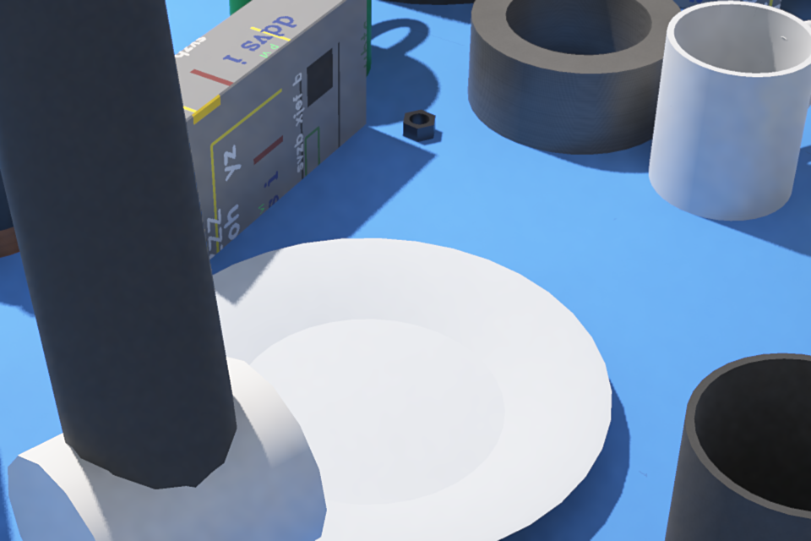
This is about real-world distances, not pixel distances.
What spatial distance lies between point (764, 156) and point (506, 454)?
218 millimetres

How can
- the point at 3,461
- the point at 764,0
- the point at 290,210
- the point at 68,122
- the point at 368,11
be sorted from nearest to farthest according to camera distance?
1. the point at 68,122
2. the point at 3,461
3. the point at 290,210
4. the point at 368,11
5. the point at 764,0

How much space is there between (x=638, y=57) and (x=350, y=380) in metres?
0.245

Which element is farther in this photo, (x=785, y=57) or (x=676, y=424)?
(x=785, y=57)

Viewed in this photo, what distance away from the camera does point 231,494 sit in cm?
49.9

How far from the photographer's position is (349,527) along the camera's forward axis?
2.065 feet

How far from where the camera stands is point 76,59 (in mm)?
422

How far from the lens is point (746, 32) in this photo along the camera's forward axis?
32.37 inches

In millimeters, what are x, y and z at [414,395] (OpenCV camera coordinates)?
(4, 52, 699)

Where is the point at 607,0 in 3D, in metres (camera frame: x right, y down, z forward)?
(0.109, -0.145, 0.898)

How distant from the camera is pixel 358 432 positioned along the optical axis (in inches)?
26.80

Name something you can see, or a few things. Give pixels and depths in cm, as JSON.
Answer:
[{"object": "nut", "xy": [419, 125], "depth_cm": 85.6}, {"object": "plate", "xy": [421, 384], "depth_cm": 70.5}]

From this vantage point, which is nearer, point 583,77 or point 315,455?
point 315,455

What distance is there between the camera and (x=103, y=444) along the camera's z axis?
1.583 feet

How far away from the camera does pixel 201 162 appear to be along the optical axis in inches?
29.17

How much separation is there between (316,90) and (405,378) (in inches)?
6.85

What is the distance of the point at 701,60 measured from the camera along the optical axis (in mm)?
831

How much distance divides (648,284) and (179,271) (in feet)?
1.153
